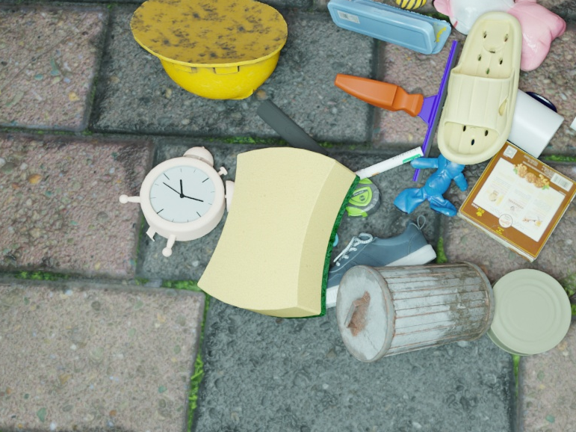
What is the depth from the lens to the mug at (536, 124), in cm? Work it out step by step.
Opposite edges: (544, 98), (515, 145)
Actual size parallel to the image plane ≈ 9.2 cm
Apparent size = sqrt((544 - 515)^2 + (145 - 98)^2) = 55 px
Focal length ≈ 690 px
Distance from the camera = focal length * actual size / apparent size = 690 * 9.2 / 55 = 115.4 cm
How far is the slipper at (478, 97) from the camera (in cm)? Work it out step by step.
Opposite edges: (500, 11), (466, 165)
Actual size parallel to the image plane ≈ 24.5 cm
Apparent size = sqrt((500 - 466)^2 + (165 - 11)^2) = 158 px
Distance from the camera = focal length * actual size / apparent size = 690 * 24.5 / 158 = 107.0 cm
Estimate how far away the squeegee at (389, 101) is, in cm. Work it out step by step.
Opposite edges: (334, 83), (447, 83)
Actual size parallel to the image plane ≈ 19.0 cm
Apparent size = 447 - 334 = 113 px
Distance from the camera = focal length * actual size / apparent size = 690 * 19.0 / 113 = 116.0 cm
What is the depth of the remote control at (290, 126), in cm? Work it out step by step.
Opposite edges: (263, 100), (323, 154)
Actual size parallel to the image plane ≈ 13.9 cm
Apparent size = sqrt((323 - 263)^2 + (154 - 100)^2) = 81 px
Distance from the camera = focal length * actual size / apparent size = 690 * 13.9 / 81 = 118.4 cm
